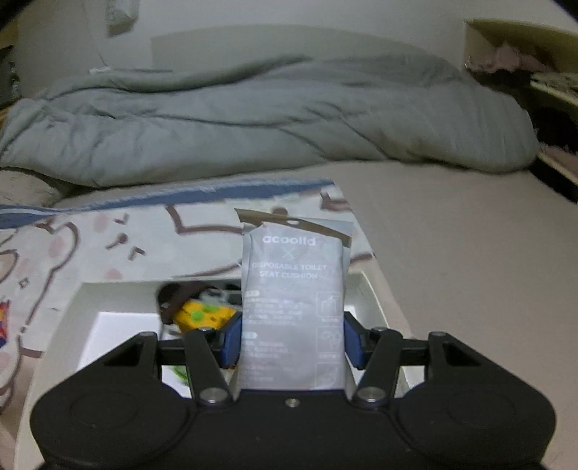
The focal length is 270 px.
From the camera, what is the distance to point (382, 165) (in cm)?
61.7

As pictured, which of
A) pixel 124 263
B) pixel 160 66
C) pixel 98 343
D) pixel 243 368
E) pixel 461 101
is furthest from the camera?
pixel 160 66

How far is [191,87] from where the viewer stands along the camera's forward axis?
2.277ft

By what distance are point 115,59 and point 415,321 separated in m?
1.331

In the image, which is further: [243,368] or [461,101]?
[461,101]

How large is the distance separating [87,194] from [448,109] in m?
1.031

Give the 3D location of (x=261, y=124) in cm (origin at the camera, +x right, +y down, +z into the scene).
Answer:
(-7.3, -28.2, 55.2)

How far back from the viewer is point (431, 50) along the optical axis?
0.860 m

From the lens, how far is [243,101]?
561 millimetres

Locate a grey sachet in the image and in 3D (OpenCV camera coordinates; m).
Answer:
[294, 307], at (0.000, 0.026, 0.123)

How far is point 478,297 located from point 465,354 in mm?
305

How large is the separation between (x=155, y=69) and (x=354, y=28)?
810 mm

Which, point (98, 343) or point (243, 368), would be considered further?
point (98, 343)

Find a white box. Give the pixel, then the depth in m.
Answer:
(108, 289), 0.242 m

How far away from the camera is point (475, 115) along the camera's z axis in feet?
2.041

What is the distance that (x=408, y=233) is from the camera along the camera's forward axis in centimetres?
41.3

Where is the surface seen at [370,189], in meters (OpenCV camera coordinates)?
(0.154, -0.123, 0.519)

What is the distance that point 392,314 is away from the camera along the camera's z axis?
0.254 metres

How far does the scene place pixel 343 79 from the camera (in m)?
0.711
